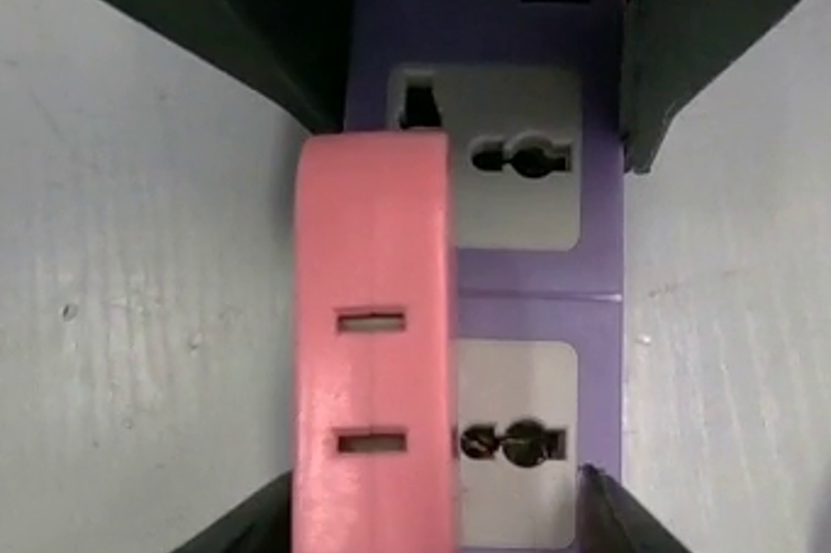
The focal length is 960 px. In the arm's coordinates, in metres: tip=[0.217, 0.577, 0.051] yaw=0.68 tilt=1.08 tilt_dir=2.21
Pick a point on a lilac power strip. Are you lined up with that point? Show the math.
Lilac power strip: at (439, 3)
Going straight down, the gripper lands at: (443, 496)
Error right in the picture ≈ -0.001 m
Error up in the picture ≈ 0.087 m
Picture right, in the arm's axes = (cos(yaw), sin(yaw)) = (cos(0.68), sin(0.68)) = (0.778, 0.629)
Picture up, in the arm's axes = (-sin(yaw), cos(yaw)) = (-0.629, 0.778)
Move = error right × picture right + error up × picture up = -0.001 × (0.778, 0.629) + 0.087 × (-0.629, 0.778) = (-0.056, 0.067) m
Goal = tip + move = (0.217, 0.577) + (-0.056, 0.067) = (0.161, 0.644) m
Distance to move = √((-0.056)² + 0.067²) = 0.087 m
Lined up (within 0.02 m)? 0.087 ≥ 0.02, so no
